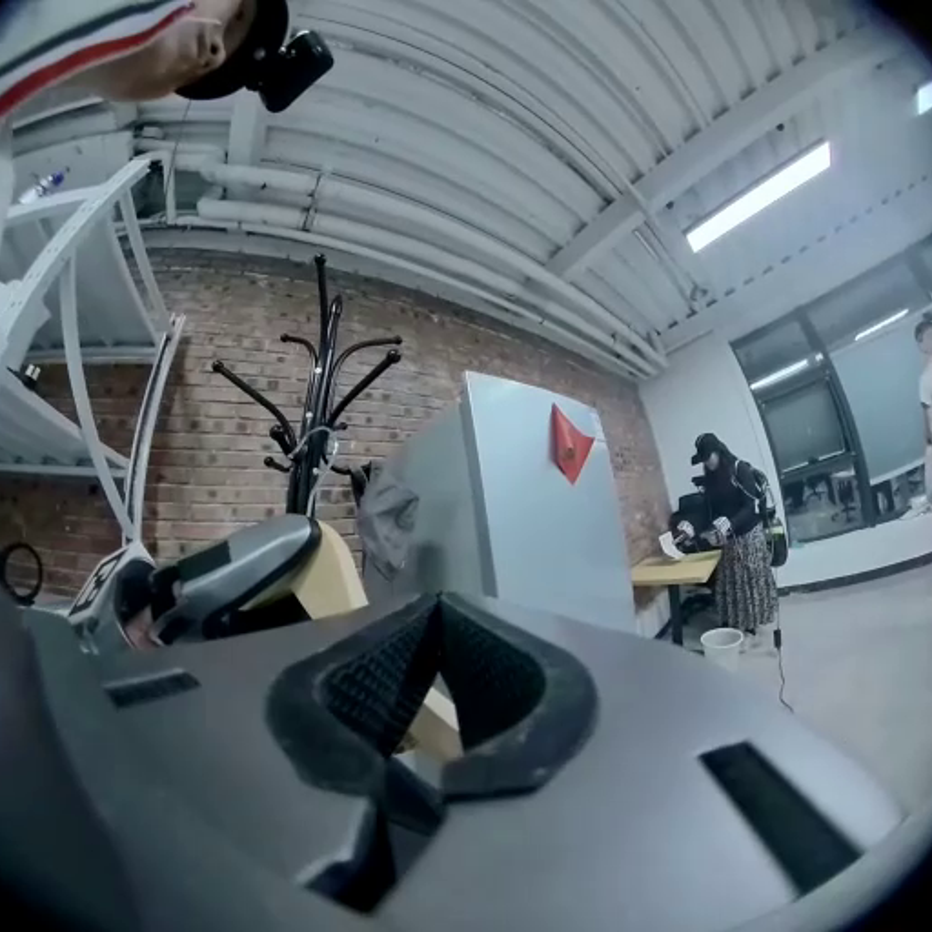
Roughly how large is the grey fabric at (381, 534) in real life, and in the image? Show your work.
Physical size ≈ 15.4 cm
Endpoints: (373, 566), (397, 480)
Size in the image = √((397 - 373)² + (566 - 480)²) = 89 px
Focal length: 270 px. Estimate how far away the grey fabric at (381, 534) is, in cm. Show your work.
Depth = focal length × physical size / size in the image = 270 × 15.4 / 89 = 46.7 cm
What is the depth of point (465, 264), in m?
1.293
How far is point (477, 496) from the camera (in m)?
0.499
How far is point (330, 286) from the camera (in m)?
1.188
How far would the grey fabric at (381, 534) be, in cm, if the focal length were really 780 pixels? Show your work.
Depth = focal length × physical size / size in the image = 780 × 15.4 / 89 = 135.0 cm
